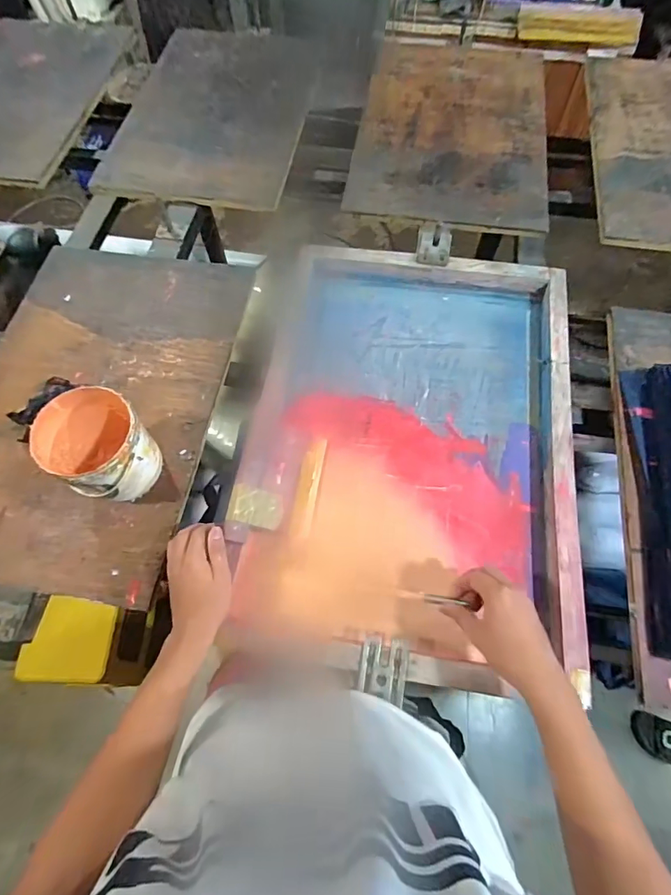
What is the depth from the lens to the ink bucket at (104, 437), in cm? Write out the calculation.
Edges: (28, 447), (159, 447)
Actual size across the view ≈ 17.6 cm
Apparent size = 159 − 28 = 131 px
Focal length ≈ 450 px
Distance = focal length × actual size ÷ apparent size = 450 × 17.6 ÷ 131 = 60.5 cm
